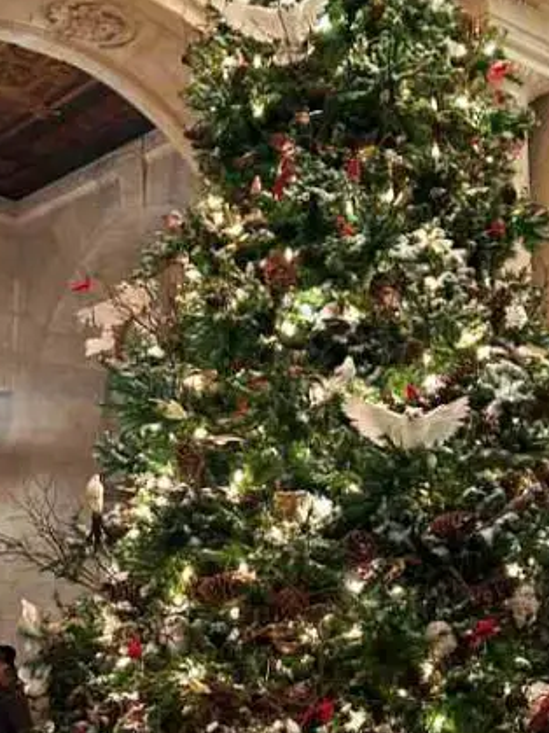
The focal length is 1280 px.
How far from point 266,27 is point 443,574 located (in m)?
2.20

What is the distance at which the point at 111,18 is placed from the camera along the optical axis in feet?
25.4

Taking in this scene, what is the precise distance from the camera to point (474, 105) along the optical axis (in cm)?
504

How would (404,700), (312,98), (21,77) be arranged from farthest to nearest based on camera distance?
1. (21,77)
2. (312,98)
3. (404,700)

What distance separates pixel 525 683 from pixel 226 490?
118 cm

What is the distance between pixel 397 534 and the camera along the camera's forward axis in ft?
13.2

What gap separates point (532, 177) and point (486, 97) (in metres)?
3.66

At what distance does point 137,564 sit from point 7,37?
440 cm

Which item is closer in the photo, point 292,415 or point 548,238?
point 292,415

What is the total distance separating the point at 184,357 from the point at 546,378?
134 cm

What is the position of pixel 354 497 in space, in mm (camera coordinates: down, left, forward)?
(428, -259, 4130)

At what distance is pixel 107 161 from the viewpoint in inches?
465

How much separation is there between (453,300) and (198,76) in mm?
1511

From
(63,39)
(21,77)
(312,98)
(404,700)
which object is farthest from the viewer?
(21,77)

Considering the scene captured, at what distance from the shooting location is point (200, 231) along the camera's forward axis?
4.98 m

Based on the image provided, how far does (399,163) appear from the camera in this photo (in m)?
4.70

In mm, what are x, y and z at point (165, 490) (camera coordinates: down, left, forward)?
(431, 377, 4410)

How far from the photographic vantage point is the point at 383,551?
4055 mm

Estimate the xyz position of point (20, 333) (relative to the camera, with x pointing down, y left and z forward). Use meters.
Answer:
(-0.31, 2.46, 12.54)

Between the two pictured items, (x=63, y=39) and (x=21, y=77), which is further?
(x=21, y=77)

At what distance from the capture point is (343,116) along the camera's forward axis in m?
4.88

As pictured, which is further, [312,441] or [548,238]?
[548,238]

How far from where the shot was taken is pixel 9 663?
8.65 m
